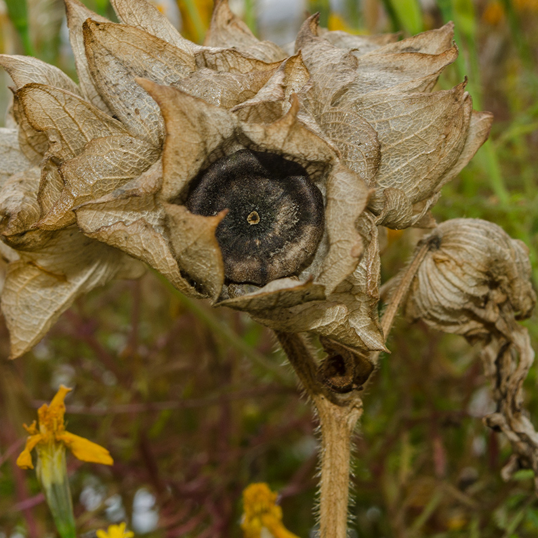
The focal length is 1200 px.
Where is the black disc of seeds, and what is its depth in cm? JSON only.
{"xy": [260, 214], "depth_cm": 12.5}
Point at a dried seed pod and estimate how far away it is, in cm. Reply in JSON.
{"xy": [217, 164], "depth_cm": 12.5}
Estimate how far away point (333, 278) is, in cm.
12.0
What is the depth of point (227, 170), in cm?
12.5
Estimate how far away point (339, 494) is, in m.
0.132
